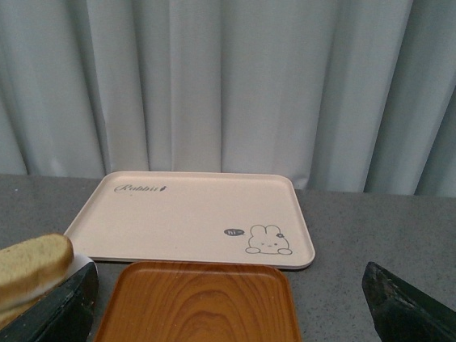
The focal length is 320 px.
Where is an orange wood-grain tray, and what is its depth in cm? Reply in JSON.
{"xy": [196, 325], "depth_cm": 36.7}
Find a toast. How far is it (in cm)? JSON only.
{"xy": [4, 279], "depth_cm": 30.7}
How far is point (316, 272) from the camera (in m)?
0.44
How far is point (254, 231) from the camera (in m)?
0.52
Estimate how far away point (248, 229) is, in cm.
52.5
